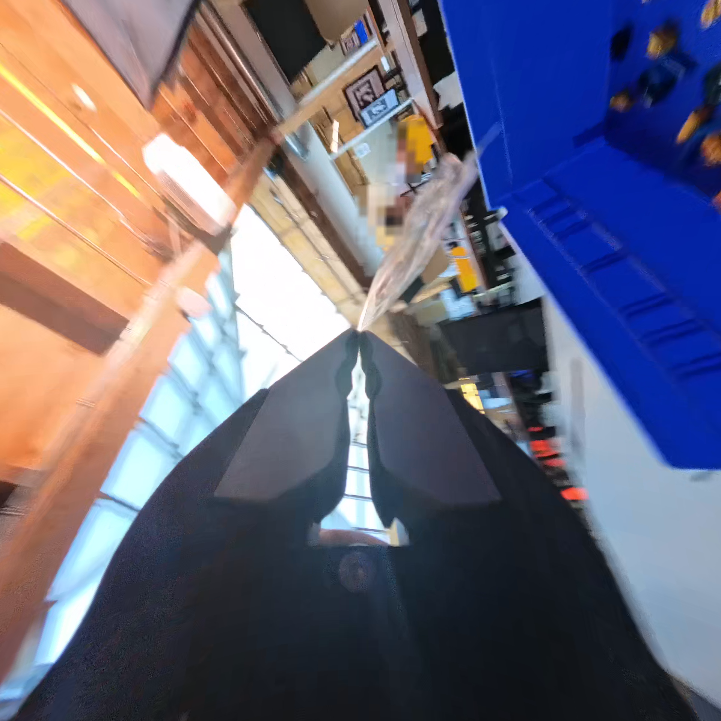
Query: Tell me: the point at (x=680, y=512) or the point at (x=465, y=326), which is nearer the camera? Reply in plain English.
Result: It's the point at (x=680, y=512).
Query: What's the depth of the point at (x=166, y=300) in this frame, in feet? No need to be exact. Reply in plain English.
Result: The camera is 8 ft from the point at (x=166, y=300).
Query: Need depth of the point at (x=115, y=202) from the camera. Measure in feet. No need to be exact. Reply in plain English.
Result: Maybe 9 ft.
Query: Estimate depth: the point at (x=485, y=252). Measure in feet. No need to be exact. Reply in plain English.
Result: That's 7 ft.
Query: Is the point at (x=581, y=132) less than 1.4 ft out from the lens?
Result: Yes
